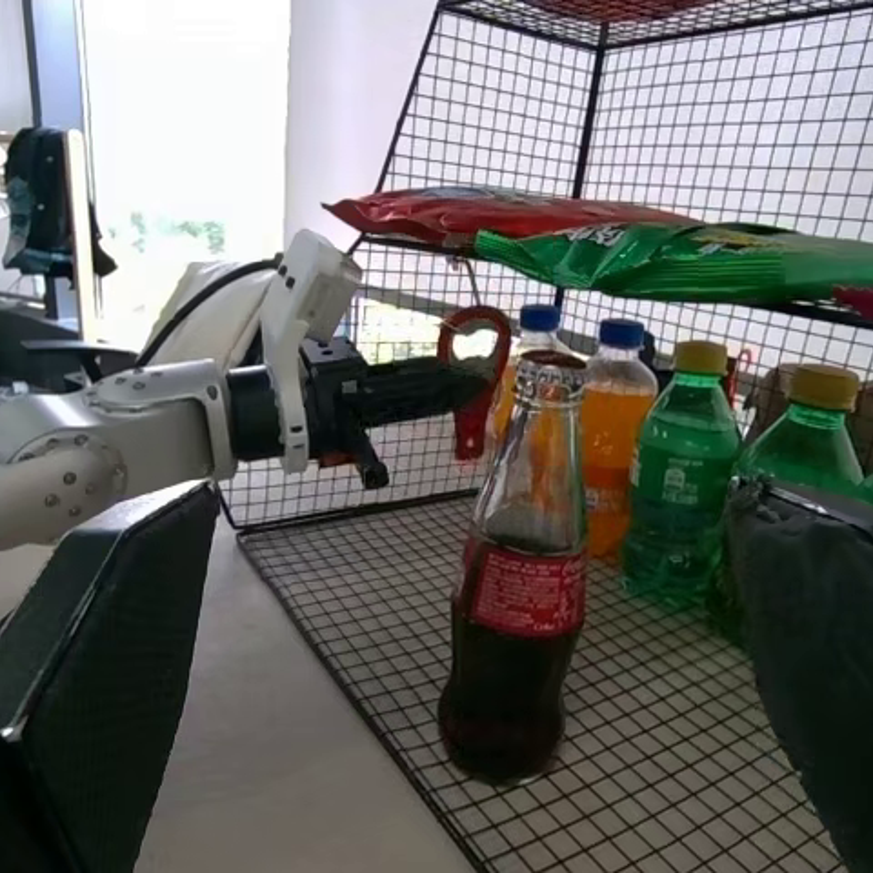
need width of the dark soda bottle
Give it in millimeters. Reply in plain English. About 49 mm across.
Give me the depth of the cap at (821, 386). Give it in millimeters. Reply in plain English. I'd estimate 363 mm.
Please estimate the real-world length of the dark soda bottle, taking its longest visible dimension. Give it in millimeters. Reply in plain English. I make the dark soda bottle about 188 mm.
